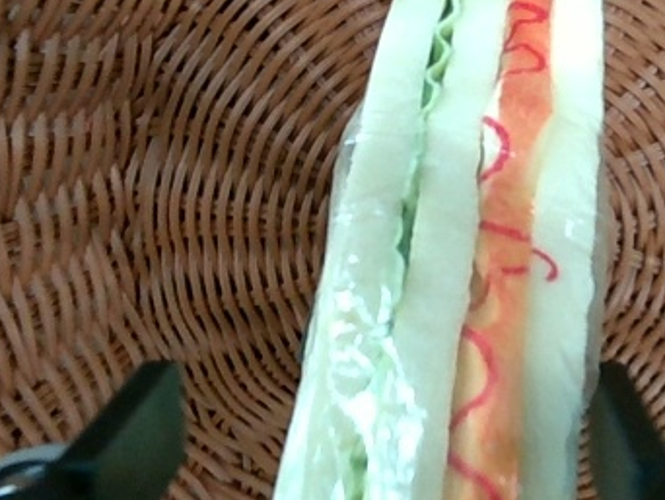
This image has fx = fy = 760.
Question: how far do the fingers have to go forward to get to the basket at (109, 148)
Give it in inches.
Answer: 2.3 inches

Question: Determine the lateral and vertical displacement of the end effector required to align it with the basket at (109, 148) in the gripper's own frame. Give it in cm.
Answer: left: 8.4 centimetres / up: 4.0 centimetres

